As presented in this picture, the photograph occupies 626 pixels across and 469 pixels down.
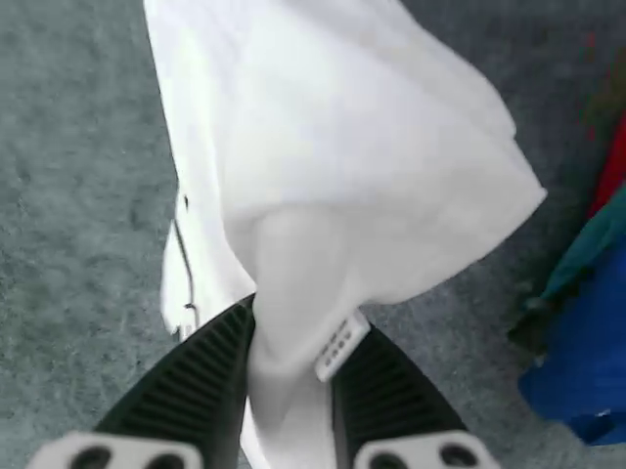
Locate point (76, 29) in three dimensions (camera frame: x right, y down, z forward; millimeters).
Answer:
(-116, -97, 209)

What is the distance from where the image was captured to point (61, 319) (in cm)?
26.0

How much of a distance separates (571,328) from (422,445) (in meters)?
0.129

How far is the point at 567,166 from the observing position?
0.210 meters

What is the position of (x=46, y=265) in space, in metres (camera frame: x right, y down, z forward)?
(-0.156, 0.017, 0.250)

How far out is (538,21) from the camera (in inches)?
7.55

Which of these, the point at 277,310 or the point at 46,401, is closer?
the point at 277,310

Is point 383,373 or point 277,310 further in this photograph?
point 277,310

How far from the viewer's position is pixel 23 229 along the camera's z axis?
0.802ft

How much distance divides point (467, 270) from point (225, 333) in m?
0.158

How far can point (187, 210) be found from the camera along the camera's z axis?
9.00 inches

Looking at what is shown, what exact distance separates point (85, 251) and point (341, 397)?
0.207 m

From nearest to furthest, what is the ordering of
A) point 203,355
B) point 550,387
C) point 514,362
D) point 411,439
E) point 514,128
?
point 411,439, point 203,355, point 550,387, point 514,128, point 514,362

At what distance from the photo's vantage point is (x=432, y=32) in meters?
0.197

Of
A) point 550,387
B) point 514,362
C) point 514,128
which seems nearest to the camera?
point 550,387

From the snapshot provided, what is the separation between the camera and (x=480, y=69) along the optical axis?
200 millimetres

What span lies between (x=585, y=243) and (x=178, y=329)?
21.4 centimetres

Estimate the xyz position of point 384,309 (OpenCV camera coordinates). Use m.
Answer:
(0.034, 0.041, 0.241)

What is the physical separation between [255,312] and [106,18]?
0.171 metres

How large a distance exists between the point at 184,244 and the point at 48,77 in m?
0.105

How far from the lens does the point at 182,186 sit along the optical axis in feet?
0.746

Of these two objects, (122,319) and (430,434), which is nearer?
(430,434)

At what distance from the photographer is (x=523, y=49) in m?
0.196
